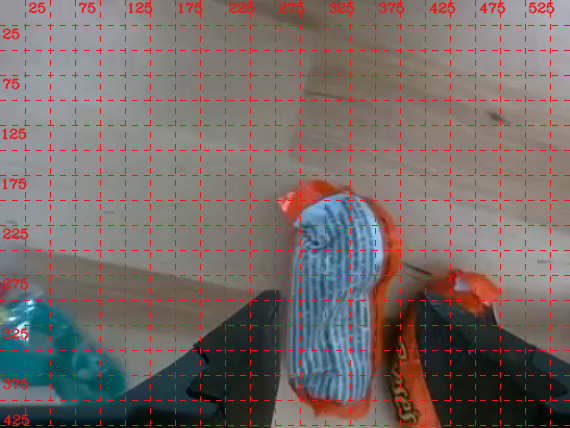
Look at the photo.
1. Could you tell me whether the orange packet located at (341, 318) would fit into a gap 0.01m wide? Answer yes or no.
No
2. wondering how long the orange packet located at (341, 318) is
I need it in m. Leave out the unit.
0.07
